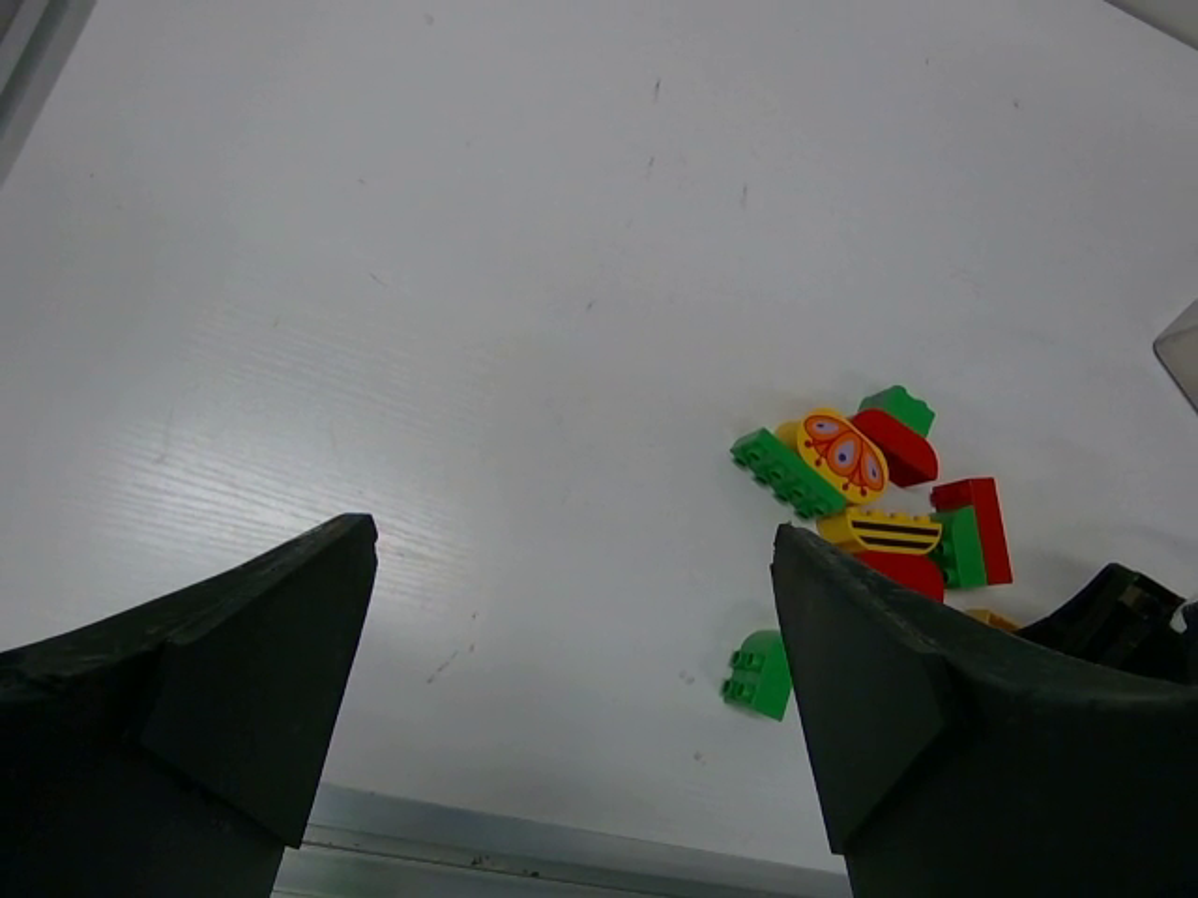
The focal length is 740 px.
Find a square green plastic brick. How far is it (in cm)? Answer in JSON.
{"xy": [959, 560], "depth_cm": 41.7}
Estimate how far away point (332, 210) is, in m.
0.385
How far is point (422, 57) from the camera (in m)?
0.418
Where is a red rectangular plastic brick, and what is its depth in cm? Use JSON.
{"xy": [979, 491], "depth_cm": 43.2}
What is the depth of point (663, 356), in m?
0.423
